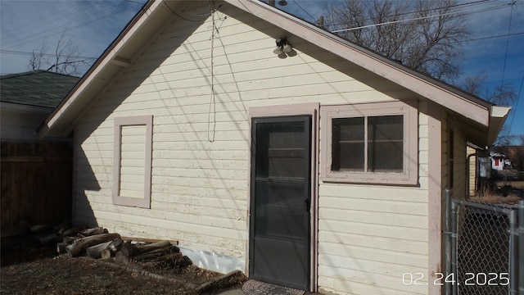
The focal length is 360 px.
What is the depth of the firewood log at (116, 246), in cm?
635.9
